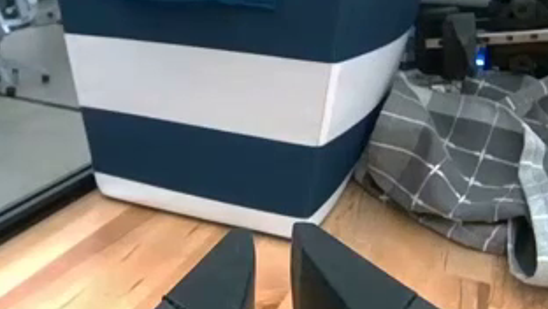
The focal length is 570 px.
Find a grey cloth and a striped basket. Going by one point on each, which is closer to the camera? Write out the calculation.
Grey cloth: at (482, 153), depth ≈ 50.5 cm
Striped basket: at (239, 2), depth ≈ 39.7 cm
Depths: 39.7 < 50.5
Closer to the camera: striped basket
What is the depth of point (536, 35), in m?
0.515
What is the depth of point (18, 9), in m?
4.322
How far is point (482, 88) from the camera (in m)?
0.523
